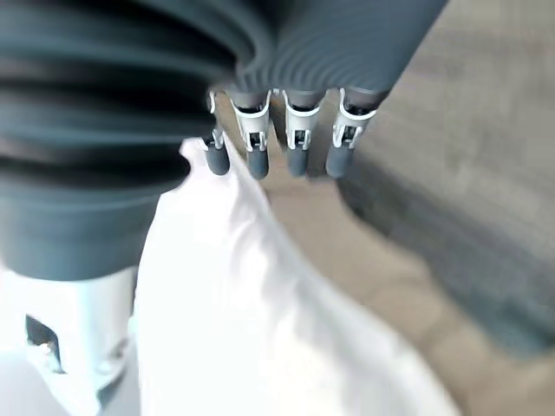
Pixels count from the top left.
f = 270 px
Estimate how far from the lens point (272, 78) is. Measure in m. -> 0.081
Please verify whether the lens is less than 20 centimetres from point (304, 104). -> Yes.
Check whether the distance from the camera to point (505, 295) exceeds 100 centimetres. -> No.
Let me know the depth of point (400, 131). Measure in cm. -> 64.0
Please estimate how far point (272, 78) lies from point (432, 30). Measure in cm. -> 69.0
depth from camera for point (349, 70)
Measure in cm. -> 8.0
